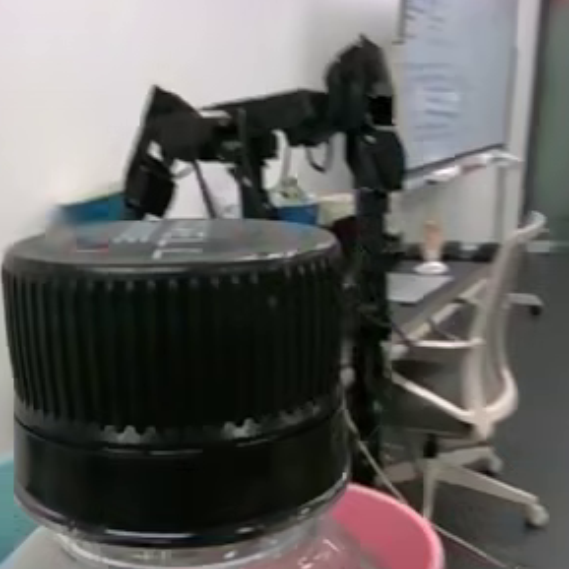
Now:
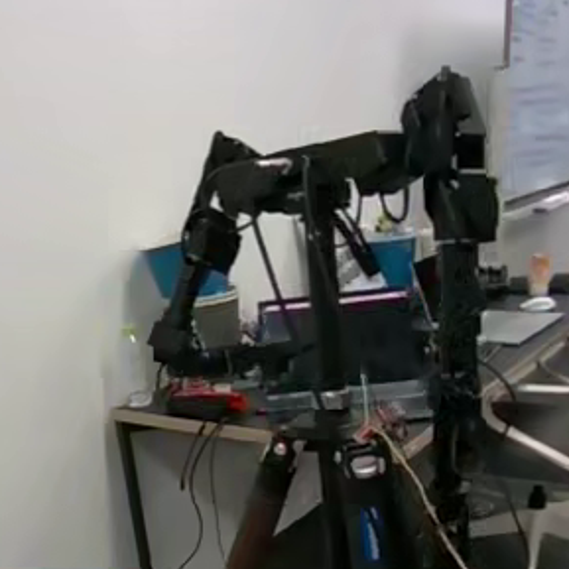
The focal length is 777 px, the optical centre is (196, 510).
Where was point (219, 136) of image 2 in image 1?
[156, 90]
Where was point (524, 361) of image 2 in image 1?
[420, 318]
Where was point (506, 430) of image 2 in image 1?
[405, 383]
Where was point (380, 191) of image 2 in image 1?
[305, 144]
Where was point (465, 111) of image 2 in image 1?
[378, 74]
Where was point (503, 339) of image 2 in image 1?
[401, 298]
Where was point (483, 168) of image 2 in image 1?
[393, 126]
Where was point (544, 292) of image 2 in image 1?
[436, 257]
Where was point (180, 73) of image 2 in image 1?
[96, 31]
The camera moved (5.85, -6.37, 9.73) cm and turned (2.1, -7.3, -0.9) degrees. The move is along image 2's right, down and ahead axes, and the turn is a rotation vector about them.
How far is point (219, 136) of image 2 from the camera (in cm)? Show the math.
Same point in image 1: (156, 90)
Lens distortion: too large to triangulate
Estimated depth: about 89.7 cm
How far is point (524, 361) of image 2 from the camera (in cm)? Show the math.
Same point in image 1: (420, 318)
Lens distortion: small
Corrected for the turn = (420, 318) rotated by (-2.1, 7.3, 0.9) degrees = (532, 344)
Shift in y = 344 - 361 = -17 px
Pixels from centre = 344 - 510 = -166 px
Depth = (focal length * move down - pixels from centre * move ahead) / shift = (777 * (-6.37) - (-166) * 9.73) / (-17) = (-4949.49 - (-1615.18)) / (-17) = -3334.31 / (-17) = 196.1 cm
